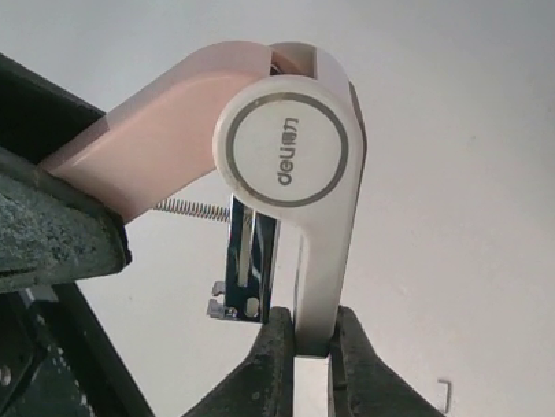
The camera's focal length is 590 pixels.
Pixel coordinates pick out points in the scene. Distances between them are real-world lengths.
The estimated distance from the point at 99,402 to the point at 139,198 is 308 millimeters.
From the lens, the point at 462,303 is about 241 millimeters away.
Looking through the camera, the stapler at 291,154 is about 100 millimeters away.
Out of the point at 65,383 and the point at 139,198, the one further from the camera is the point at 65,383.
